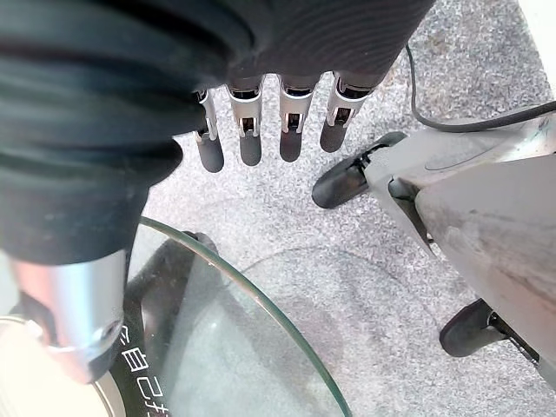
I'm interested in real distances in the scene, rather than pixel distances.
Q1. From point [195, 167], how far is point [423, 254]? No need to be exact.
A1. I'd say 52 centimeters.

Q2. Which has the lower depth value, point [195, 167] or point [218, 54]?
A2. Point [218, 54] is closest.

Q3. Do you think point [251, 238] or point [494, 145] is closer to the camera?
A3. Point [494, 145], I think.

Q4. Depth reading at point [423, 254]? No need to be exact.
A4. It's about 55 centimeters away.

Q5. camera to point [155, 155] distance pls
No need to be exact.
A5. 5 centimeters from the camera.

